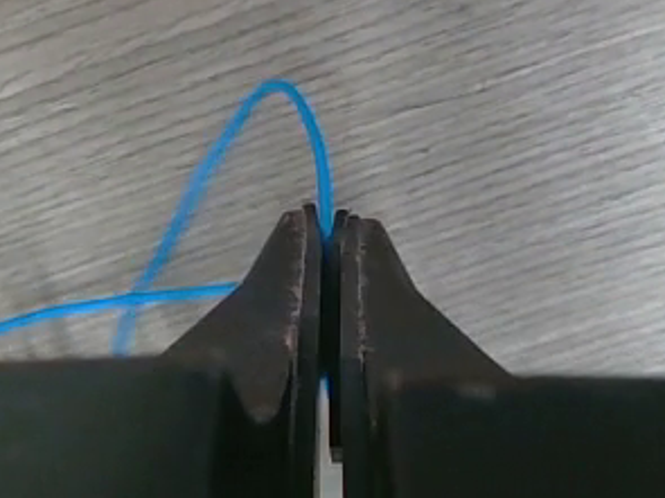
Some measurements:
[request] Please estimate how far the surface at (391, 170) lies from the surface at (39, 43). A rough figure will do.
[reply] 3 inches
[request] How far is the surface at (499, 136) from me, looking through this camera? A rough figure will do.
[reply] 7 inches
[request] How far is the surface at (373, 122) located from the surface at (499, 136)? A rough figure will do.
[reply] 1 inch
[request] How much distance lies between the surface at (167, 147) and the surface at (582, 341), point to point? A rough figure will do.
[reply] 4 inches
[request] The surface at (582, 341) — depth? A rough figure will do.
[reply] 7 inches
